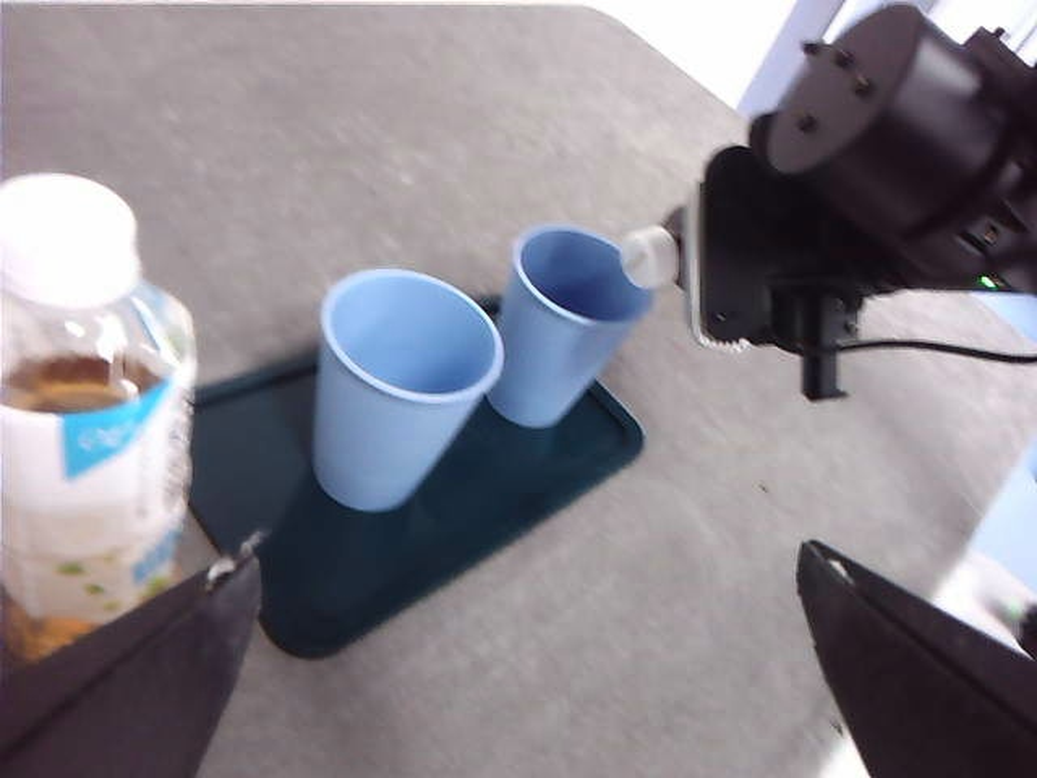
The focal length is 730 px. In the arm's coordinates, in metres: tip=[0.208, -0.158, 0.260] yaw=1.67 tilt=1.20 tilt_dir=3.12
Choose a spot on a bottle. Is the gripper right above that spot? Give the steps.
Bottle: pixel (94, 341)
Where the gripper would land: below the image
Gap right in the image: about -0.103 m
Gap up in the image: about 0.078 m
Image right, in the arm's axes = (cos(yaw), sin(yaw)) = (cos(1.67), sin(1.67)) = (-0.099, 0.995)
Image up, in the arm's axes = (-sin(yaw), cos(yaw)) = (-0.995, -0.099)
Move = gap right * image right + gap up * image up = -0.103 * (-0.099, 0.995) + 0.078 * (-0.995, -0.099) = (-0.067, -0.110) m
Goal = tip + move = (0.208, -0.158) + (-0.067, -0.110) = (0.141, -0.268) m
Length of the move = sqrt((-0.067)^2 + (-0.110)^2) = 0.129 m
Lined up (within 0.02 m)? 0.129 >= 0.02, so no
